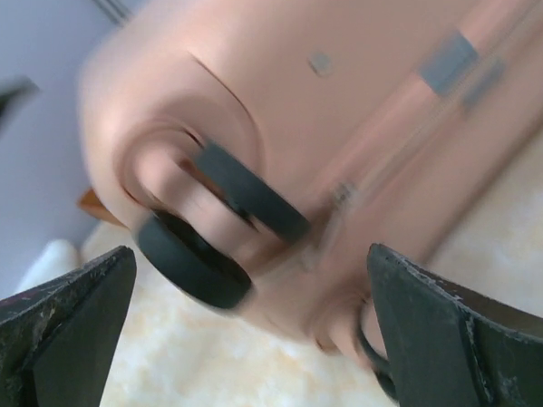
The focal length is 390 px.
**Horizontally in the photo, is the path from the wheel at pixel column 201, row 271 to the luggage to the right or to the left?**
right

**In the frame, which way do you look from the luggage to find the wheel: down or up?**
down

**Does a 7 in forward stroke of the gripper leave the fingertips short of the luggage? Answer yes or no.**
No

